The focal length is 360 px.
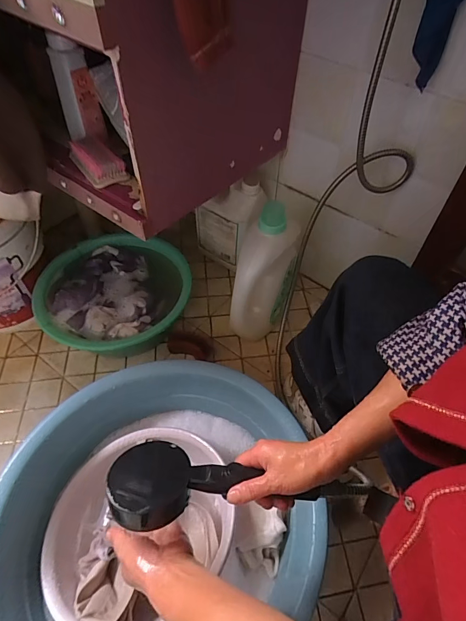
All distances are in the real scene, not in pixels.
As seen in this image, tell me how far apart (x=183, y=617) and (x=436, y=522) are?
0.243 metres

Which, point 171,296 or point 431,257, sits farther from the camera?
point 171,296

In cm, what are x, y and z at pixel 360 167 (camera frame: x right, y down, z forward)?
(25.2, -28.0, 68.1)

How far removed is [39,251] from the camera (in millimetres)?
899

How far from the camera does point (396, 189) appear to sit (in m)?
0.727

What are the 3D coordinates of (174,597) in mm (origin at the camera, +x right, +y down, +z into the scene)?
(-52, 263, 339)

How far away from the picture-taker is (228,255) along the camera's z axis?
1062 millimetres

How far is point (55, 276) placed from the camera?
0.931 meters

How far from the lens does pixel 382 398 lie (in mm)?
375

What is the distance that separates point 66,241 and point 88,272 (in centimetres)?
33.4

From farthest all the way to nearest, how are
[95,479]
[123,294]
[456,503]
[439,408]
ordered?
[123,294]
[95,479]
[439,408]
[456,503]

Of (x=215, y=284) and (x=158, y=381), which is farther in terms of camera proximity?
(x=215, y=284)

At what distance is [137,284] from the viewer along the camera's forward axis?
92.7 cm

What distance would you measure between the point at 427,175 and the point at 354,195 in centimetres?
15.1

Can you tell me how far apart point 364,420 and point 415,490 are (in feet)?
0.405

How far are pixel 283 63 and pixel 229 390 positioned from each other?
25.78 inches

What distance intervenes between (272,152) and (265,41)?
0.718 ft

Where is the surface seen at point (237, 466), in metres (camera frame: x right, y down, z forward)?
(0.007, 0.177, 0.411)

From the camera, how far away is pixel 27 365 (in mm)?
923

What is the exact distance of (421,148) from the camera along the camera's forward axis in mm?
665

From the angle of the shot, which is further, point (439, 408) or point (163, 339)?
point (163, 339)

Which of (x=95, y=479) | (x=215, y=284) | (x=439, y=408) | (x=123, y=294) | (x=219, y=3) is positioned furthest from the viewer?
(x=215, y=284)

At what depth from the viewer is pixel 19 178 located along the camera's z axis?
0.622 m
